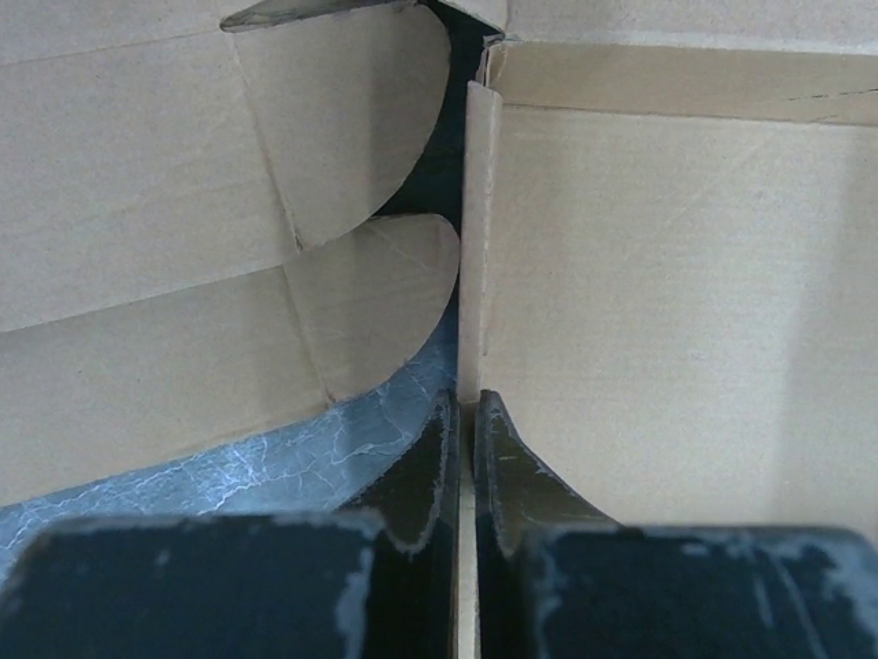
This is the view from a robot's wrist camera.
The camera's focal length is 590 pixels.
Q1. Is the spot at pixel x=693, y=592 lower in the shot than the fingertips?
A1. Yes.

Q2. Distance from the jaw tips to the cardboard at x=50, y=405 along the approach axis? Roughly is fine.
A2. 8 millimeters.

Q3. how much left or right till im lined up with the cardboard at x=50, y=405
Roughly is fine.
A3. 117 millimeters left.

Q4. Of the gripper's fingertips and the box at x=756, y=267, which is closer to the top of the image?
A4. The box at x=756, y=267.

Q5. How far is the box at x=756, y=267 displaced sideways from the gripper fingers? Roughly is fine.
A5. 97 millimeters right.

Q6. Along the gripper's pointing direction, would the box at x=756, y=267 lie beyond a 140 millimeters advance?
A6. No.

